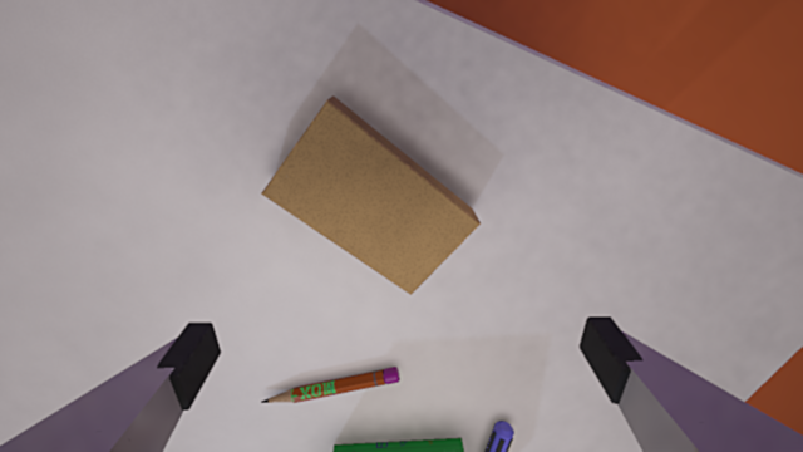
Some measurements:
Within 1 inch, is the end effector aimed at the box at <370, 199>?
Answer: yep
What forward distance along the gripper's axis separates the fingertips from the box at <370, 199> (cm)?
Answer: Approximately 8.5 centimeters.
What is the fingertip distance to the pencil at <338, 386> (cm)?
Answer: My estimate: 16.4 centimeters.
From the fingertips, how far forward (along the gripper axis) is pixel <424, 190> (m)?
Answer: Roughly 0.086 meters ahead of the tips.
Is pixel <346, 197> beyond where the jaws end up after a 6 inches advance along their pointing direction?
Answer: nope
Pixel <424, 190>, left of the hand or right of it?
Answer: From what I can see, right.
